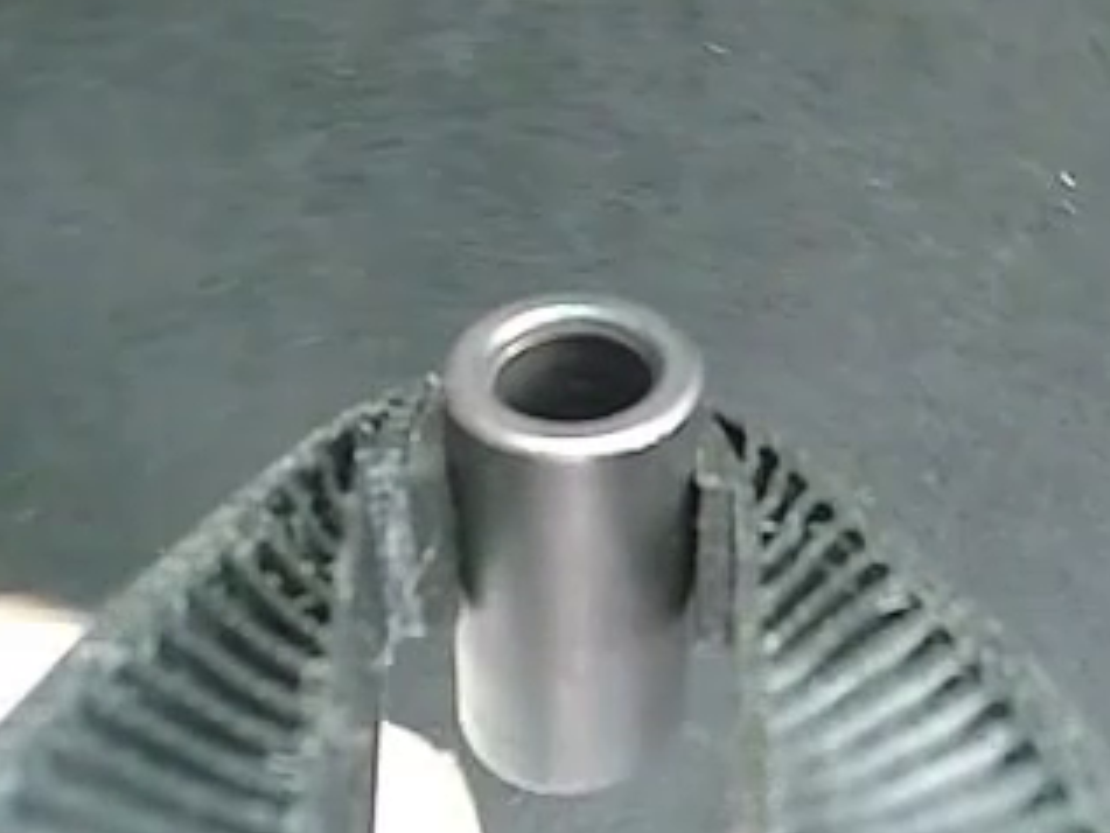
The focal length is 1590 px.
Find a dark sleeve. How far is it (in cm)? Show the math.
Location: (572, 572)
Opposite edges: (456, 551), (694, 541)
Apparent span = √((694 − 456)² + (551 − 541)²) = 238 px
Real span ≈ 1.9 cm
Distance from the camera = focal length × real span ÷ apparent span = 1590 × 1.9 ÷ 238 = 12.7 cm
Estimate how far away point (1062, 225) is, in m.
0.24
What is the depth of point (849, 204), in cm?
23.5
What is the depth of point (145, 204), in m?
0.21
